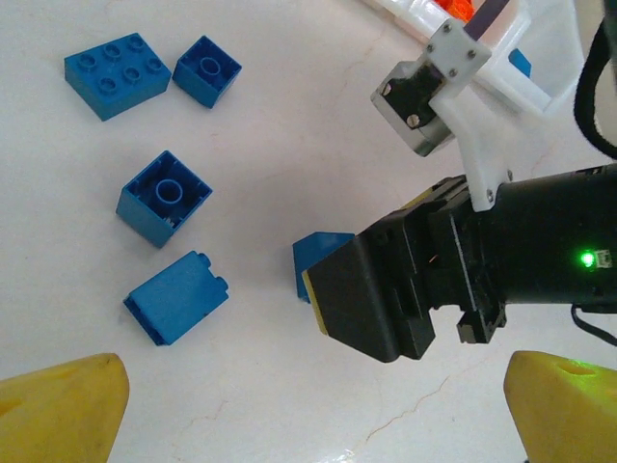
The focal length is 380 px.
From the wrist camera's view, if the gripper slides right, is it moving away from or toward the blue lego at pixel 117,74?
Away from
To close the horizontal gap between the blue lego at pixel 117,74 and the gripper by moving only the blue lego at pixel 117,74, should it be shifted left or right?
Right
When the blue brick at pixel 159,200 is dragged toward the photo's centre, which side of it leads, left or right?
Right
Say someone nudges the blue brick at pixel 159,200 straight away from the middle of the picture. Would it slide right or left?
Left
